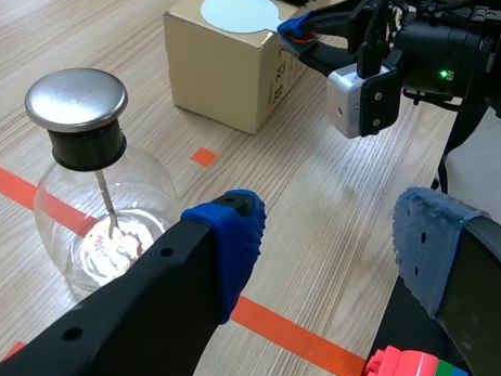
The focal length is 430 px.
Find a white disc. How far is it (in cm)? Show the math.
Location: (234, 11)
Opposite edges: (201, 12), (278, 12)
Size in the image = 278 - 201 = 77 px
True size ≈ 6.9 cm
Depth = focal length × true size / size in the image = 430 × 6.9 / 77 = 38.5 cm
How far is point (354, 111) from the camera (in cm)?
26.1
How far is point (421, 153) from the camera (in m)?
0.444
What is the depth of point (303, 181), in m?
0.403
